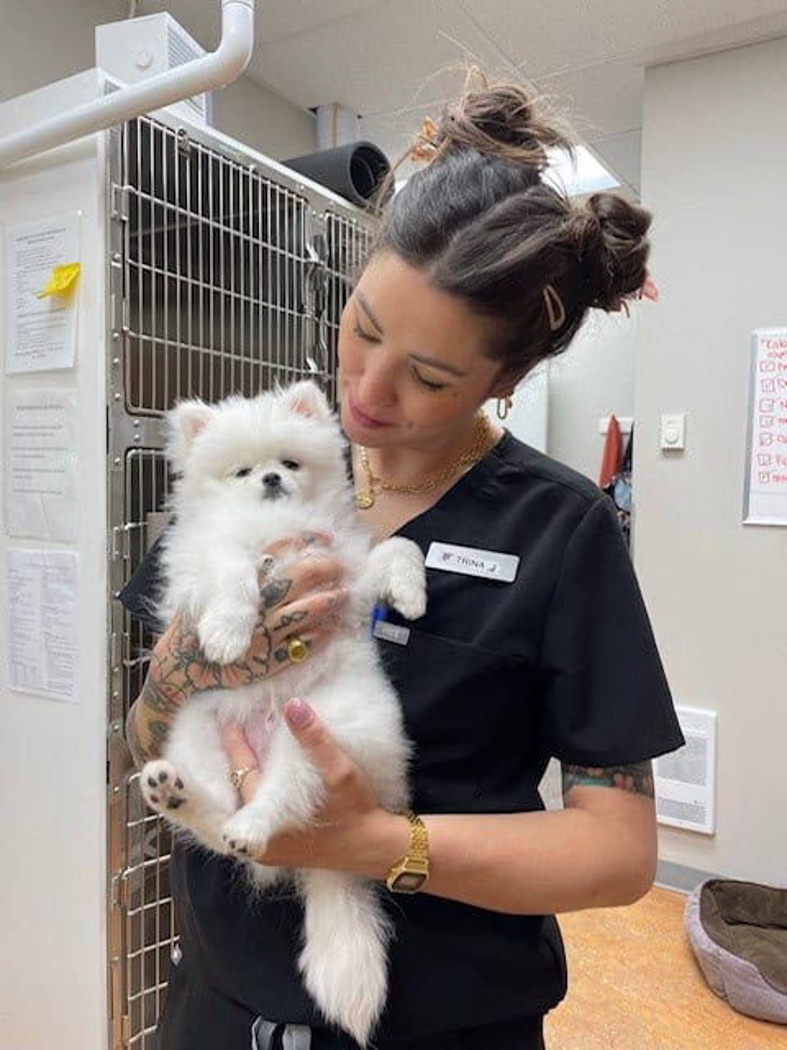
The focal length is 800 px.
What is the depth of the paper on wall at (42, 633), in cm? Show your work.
Edges: (42, 548), (42, 698)
Physical size ~ 30.0 cm
Apparent size = 698 - 548 = 150 px
Distance from the camera = focal length * physical size / apparent size = 800 * 30.0 / 150 = 160.0 cm
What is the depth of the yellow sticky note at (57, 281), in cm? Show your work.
Edges: (39, 297), (79, 262)
Physical size ~ 9.9 cm
Apparent size = sqrt((79 - 39)**2 + (297 - 262)**2) = 53 px
Distance from the camera = focal length * physical size / apparent size = 800 * 9.9 / 53 = 149.4 cm
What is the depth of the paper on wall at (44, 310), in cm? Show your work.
Edges: (42, 218), (42, 372)
Physical size ~ 29.8 cm
Apparent size = 372 - 218 = 154 px
Distance from the camera = focal length * physical size / apparent size = 800 * 29.8 / 154 = 154.8 cm
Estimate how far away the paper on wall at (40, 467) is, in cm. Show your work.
Edges: (40, 390), (40, 542)
Physical size ~ 30.0 cm
Apparent size = 542 - 390 = 152 px
Distance from the camera = focal length * physical size / apparent size = 800 * 30.0 / 152 = 157.9 cm
